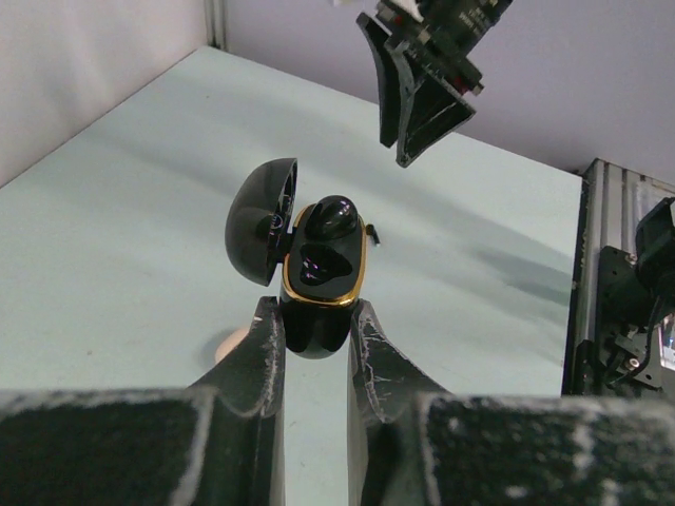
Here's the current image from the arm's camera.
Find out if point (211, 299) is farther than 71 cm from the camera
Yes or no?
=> no
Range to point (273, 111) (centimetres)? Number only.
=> 73.2
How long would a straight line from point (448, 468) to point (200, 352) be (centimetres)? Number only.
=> 45.8
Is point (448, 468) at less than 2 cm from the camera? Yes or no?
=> no
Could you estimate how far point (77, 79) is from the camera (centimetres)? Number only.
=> 61.5
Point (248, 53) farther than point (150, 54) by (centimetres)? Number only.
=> 15.3
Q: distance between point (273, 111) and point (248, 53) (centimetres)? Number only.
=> 22.9
